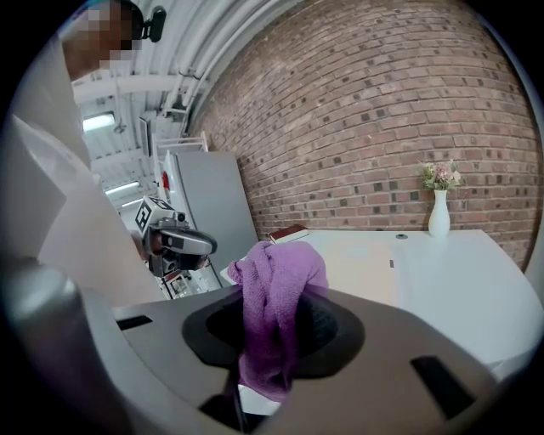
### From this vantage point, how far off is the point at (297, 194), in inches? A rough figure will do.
35 inches

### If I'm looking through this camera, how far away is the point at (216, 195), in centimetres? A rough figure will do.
95 centimetres

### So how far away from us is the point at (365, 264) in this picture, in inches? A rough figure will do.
15 inches

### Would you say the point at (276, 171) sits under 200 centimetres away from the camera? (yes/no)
yes

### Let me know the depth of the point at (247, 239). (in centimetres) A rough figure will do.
116 centimetres

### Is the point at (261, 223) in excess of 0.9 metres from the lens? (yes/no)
yes

